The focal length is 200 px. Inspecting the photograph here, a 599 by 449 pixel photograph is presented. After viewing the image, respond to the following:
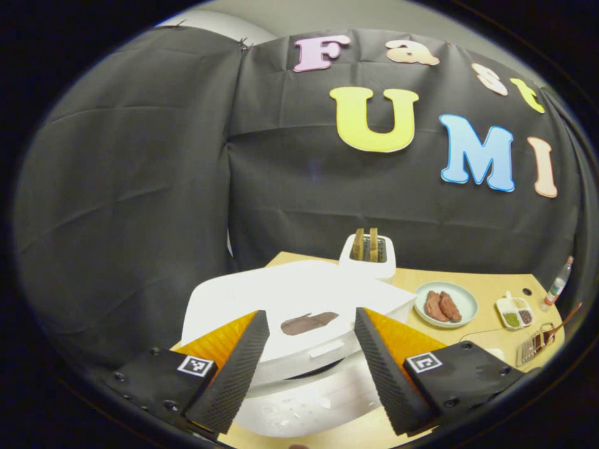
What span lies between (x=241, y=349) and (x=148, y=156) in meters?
0.811

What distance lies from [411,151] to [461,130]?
0.248m

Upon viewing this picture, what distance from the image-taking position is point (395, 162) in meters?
0.630

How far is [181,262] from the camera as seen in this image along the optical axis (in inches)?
30.18

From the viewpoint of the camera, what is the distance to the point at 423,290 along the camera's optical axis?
1.654 ft

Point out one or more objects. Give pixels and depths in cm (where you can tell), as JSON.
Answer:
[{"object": "toaster", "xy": [369, 255], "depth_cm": 47.0}, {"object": "white rice cooker", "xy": [306, 380]}, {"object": "small divided dish", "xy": [516, 312]}]

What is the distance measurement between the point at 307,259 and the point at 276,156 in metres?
0.512

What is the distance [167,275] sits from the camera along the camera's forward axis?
27.65 inches

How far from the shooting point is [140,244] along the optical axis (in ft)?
1.924

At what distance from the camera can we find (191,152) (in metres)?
0.731

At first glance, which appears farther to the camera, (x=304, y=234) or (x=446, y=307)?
(x=304, y=234)

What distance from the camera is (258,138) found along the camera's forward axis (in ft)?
2.692

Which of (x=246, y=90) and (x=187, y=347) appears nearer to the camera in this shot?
(x=187, y=347)

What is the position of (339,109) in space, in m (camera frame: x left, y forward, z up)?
(-0.152, 0.646, 0.512)

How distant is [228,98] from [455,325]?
1.395 meters

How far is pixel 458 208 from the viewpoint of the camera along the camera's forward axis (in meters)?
0.561

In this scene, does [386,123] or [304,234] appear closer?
[386,123]

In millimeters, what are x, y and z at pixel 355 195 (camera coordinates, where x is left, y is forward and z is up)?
(-211, 726, 125)
